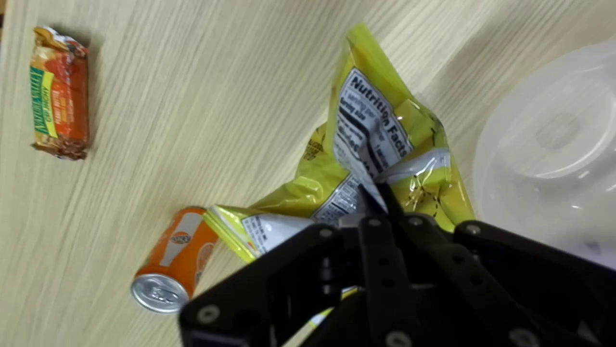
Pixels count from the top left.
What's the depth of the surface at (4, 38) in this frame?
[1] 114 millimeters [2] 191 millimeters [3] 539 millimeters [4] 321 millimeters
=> 4
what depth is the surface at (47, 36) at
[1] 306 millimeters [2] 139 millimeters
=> 1
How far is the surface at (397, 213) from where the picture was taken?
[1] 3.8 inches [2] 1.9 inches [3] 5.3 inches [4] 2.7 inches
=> 3
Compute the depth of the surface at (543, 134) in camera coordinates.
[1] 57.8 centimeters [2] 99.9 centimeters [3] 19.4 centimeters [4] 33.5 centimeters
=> 4
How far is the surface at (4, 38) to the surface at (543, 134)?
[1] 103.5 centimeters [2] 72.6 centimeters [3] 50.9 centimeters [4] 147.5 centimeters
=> 3
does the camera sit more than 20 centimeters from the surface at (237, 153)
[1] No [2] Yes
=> 2
